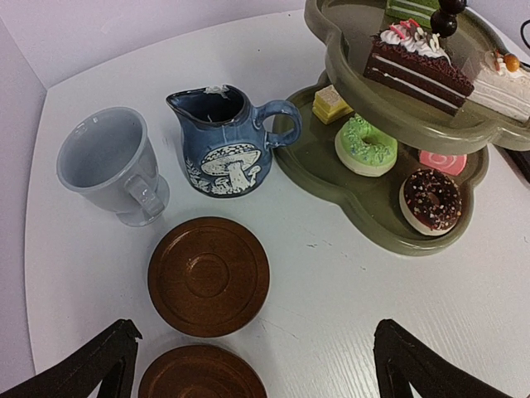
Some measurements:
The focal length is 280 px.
If the green donut at pixel x=366, y=145 rolls and bumps the pale blue cup, does the pale blue cup get pushed left or right as the camera sees it?
left

Would turning the camera right swing it away from or toward the pale blue cup?
away from

The chocolate donut at pixel x=431, y=199 never gets reached by a sideways scan starting at the image centre if the scan goes which way, left or right?
left

